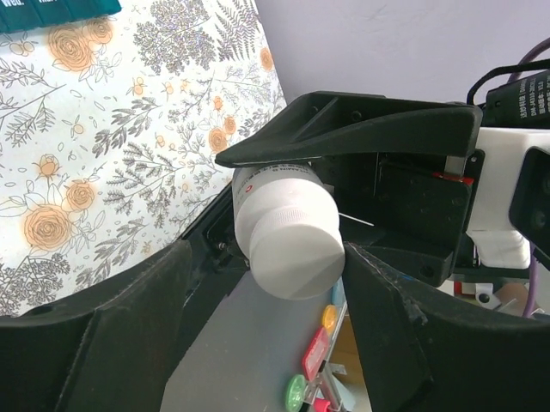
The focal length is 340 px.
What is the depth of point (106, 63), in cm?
34.7
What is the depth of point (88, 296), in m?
0.084
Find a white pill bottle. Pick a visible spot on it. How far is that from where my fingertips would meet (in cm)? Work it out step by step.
Where the fingertips would meet: pixel (265, 249), depth ≈ 14.9 cm
White pill bottle: pixel (287, 219), depth ≈ 13.2 cm
Forward = object depth - fingertip depth = 13.2 - 14.9 = -1.7 cm
Right of the fingertips ≈ 0.9 cm
Down from the fingertips ≈ -1.4 cm
Distance = sqrt(forward^2 + right^2 + down^2) = sqrt((-1.7)^2 + 0.9^2 + (-1.4)^2) = 2.4 cm
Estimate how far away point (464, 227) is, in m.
0.183
